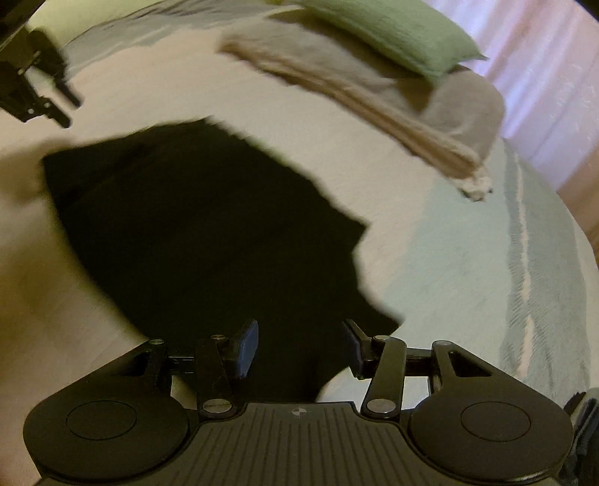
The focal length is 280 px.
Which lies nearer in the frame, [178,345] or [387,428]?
[387,428]

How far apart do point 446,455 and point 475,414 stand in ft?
0.05

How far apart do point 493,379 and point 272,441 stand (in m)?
0.06

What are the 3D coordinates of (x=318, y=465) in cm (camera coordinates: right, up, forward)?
(0.4, -3.8, 4.1)

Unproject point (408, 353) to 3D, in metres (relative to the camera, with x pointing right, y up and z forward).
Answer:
(0.039, -0.032, 0.085)

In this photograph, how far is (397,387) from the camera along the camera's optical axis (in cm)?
6.4

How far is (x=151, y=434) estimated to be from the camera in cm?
4.4

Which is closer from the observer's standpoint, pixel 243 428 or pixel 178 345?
pixel 243 428

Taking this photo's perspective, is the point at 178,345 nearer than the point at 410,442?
No

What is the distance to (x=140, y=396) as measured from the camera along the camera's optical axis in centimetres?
5.5

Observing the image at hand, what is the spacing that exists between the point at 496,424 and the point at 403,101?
532mm

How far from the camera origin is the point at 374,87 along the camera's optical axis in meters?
0.43

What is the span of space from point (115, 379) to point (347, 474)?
62mm

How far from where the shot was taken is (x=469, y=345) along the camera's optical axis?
0.28 metres

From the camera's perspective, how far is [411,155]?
0.46 m

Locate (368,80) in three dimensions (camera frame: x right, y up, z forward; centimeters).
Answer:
(14.1, 34.0, 43.7)

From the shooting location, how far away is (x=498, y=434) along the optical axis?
0.126ft

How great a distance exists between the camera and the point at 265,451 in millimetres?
45

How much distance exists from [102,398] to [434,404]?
0.08 m

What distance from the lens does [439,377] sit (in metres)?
0.07

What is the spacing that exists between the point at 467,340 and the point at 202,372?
32.7 cm
